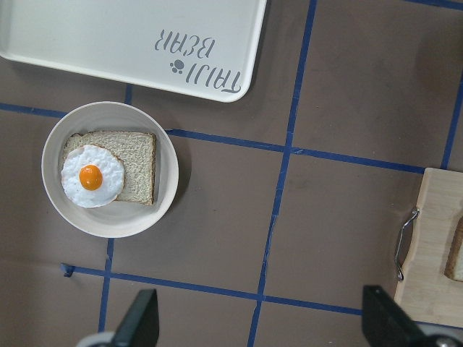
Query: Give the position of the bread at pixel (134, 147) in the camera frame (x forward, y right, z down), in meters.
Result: (0.487, -0.148, -0.034)
